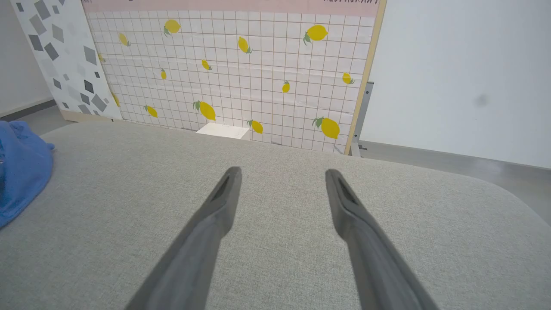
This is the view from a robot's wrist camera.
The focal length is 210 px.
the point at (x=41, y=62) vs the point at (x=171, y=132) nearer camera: the point at (x=171, y=132)
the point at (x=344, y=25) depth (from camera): 722 mm
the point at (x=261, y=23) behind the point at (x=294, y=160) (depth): 372 mm
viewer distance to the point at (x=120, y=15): 896 mm
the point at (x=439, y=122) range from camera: 986 mm
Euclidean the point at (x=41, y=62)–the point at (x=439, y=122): 2171 mm
